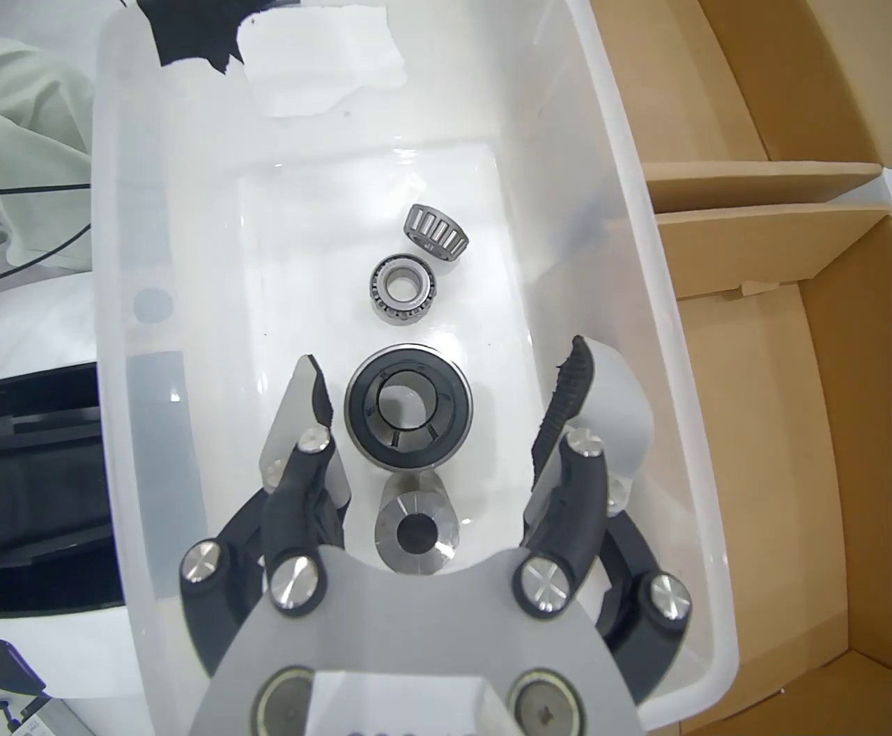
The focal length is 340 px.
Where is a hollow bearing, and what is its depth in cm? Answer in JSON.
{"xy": [401, 267], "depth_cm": 18.9}
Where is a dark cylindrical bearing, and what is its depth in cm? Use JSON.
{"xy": [428, 228], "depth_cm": 17.3}
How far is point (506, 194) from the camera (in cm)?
21.1
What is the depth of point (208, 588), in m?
0.063
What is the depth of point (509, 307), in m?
0.205
